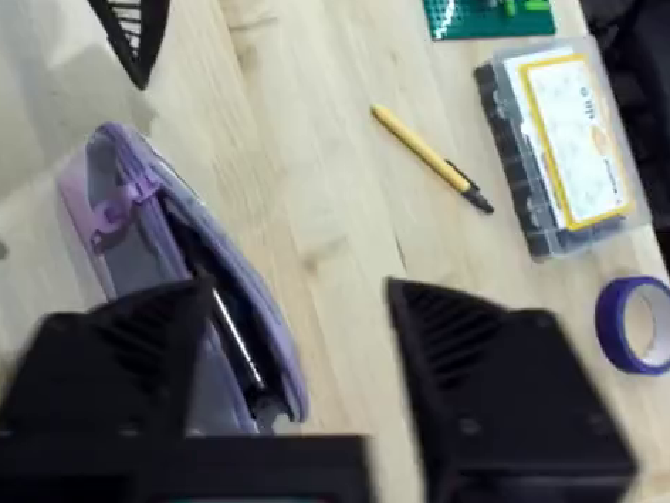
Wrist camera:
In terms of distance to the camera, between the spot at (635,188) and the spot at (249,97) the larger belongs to the spot at (635,188).
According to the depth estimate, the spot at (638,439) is 55 cm from the camera.
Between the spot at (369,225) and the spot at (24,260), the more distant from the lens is the spot at (369,225).
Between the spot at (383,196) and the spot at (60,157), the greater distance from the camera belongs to the spot at (383,196).
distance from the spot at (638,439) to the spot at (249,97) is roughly 50 cm
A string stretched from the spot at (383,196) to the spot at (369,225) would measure 3 cm.
